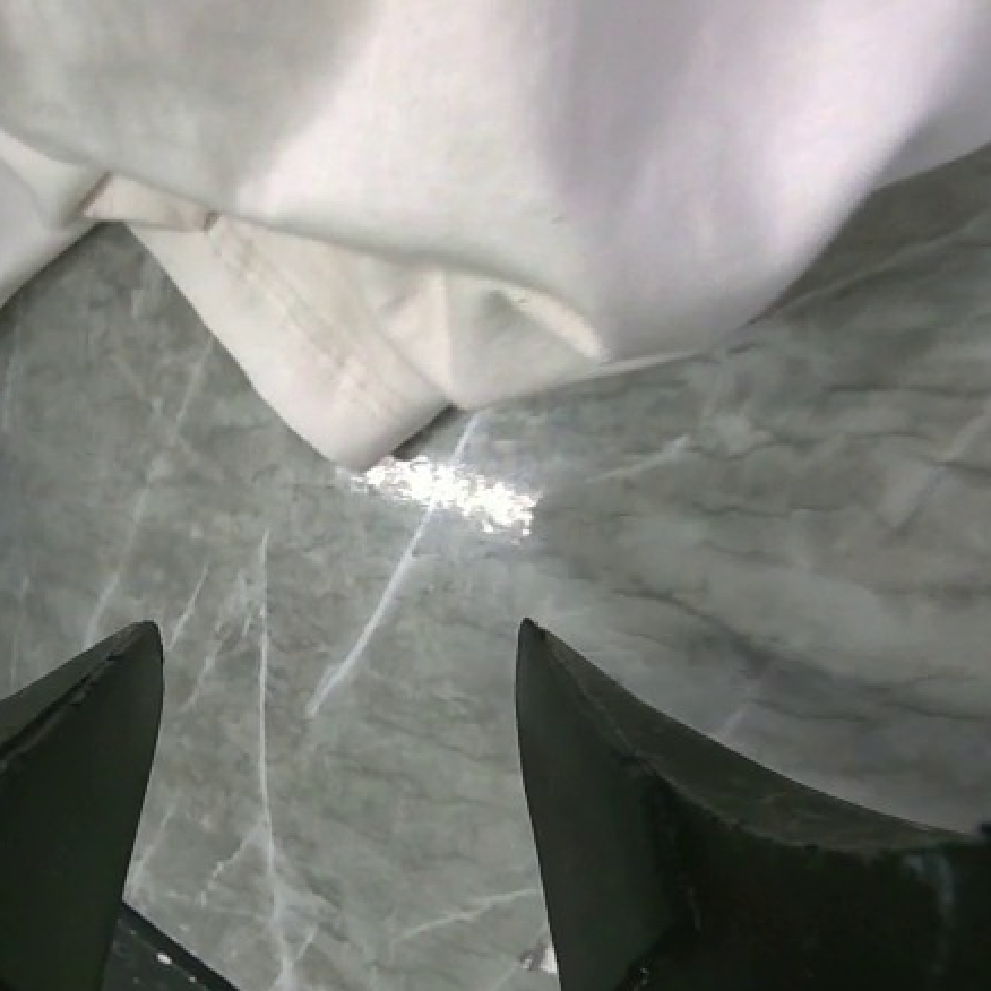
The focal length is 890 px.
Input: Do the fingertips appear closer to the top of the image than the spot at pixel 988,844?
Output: yep
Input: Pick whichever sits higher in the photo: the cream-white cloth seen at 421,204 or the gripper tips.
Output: the cream-white cloth seen at 421,204
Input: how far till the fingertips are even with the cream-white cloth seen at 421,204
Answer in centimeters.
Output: 2.5 centimeters
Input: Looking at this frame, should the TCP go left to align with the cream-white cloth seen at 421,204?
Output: nope
